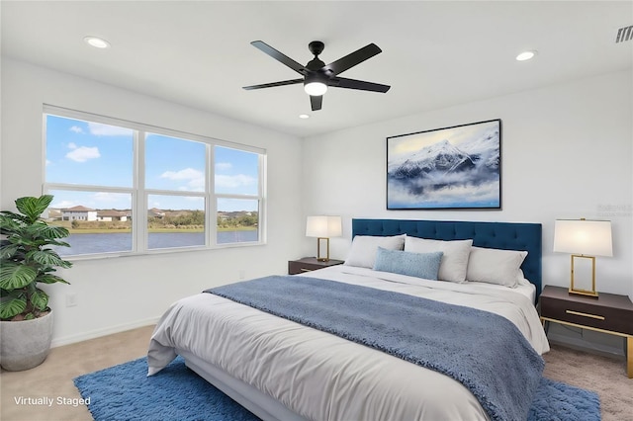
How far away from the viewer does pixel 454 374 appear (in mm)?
1312

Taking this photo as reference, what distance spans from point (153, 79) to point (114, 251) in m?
1.81

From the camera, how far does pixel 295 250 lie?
5.25 metres

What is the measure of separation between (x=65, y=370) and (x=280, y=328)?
198cm

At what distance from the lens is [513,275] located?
2.89 metres

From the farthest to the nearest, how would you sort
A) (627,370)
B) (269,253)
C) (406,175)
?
(269,253) > (406,175) > (627,370)

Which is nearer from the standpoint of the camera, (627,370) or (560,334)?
(627,370)

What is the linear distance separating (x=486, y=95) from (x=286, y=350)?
10.8 ft

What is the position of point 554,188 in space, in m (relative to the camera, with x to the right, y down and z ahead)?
(2.35, -0.22, 3.16)

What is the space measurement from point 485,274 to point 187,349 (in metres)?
2.61

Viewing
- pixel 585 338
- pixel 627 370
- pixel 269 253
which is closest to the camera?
pixel 627 370

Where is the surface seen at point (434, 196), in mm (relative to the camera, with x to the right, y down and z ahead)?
(1432, -174, 3871)

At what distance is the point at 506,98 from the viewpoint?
340 cm

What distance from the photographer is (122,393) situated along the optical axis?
2.17m

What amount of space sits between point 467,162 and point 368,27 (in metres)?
2.10

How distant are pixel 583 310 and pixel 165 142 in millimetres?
4457

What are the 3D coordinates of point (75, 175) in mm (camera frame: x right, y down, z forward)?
(-2397, -350, 3180)

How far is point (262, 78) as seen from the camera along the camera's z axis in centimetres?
301

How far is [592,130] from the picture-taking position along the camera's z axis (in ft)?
9.74

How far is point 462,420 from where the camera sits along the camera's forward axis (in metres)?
1.16

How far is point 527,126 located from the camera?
329 cm

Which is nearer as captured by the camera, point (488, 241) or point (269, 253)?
point (488, 241)

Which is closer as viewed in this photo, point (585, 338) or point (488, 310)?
point (488, 310)
